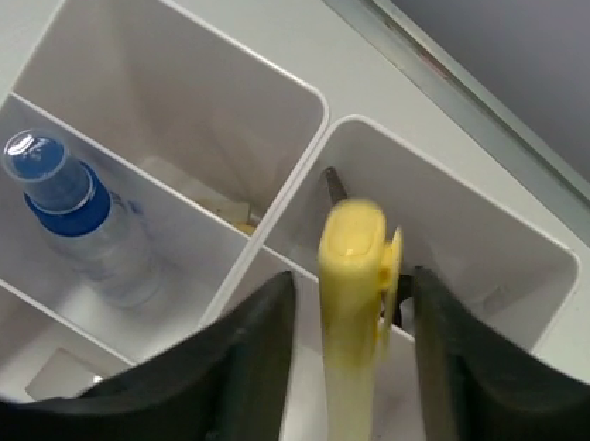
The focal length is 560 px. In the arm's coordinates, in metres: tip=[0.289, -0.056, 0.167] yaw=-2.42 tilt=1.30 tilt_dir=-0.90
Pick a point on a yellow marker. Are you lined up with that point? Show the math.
Yellow marker: at (359, 265)
Spot straight below the gripper: (352, 286)
Offset right in the picture ≈ -0.001 m
Offset up in the picture ≈ -0.002 m
Picture right, in the arm's axes = (cos(yaw), sin(yaw)) = (cos(-2.42), sin(-2.42)) = (-0.751, -0.661)
Picture up, in the arm's axes = (-sin(yaw), cos(yaw)) = (0.661, -0.751)
Move = offset right × picture right + offset up × picture up = -0.001 × (-0.751, -0.661) + (-0.002) × (0.661, -0.751) = (-0.001, 0.002) m
Goal = tip + move = (0.289, -0.056) + (-0.001, 0.002) = (0.288, -0.054) m
Length of the move = √((-0.001)² + 0.002²) = 0.002 m
Lined up (within 0.02 m)? 0.002 < 0.02, so yes
